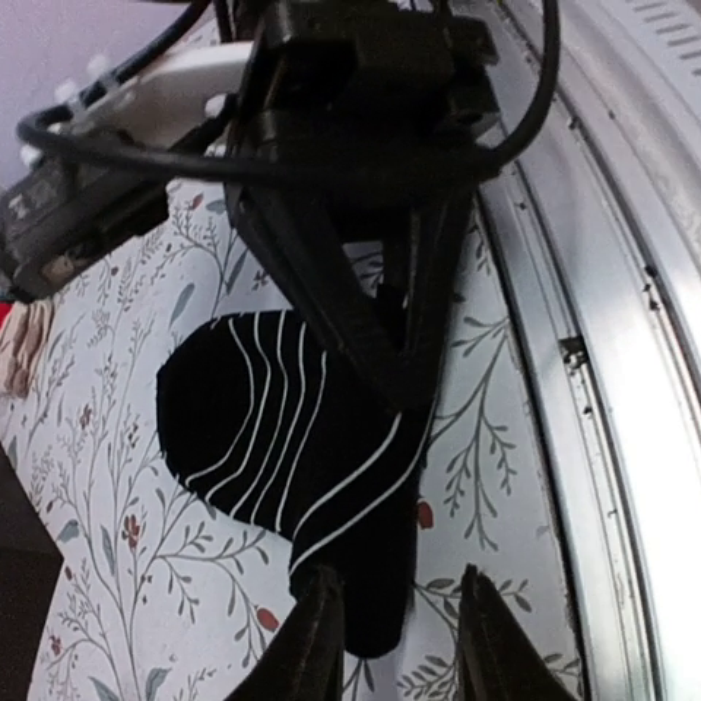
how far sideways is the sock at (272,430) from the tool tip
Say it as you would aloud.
left: five centimetres
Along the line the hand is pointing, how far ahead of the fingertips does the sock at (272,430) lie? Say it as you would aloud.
eight centimetres
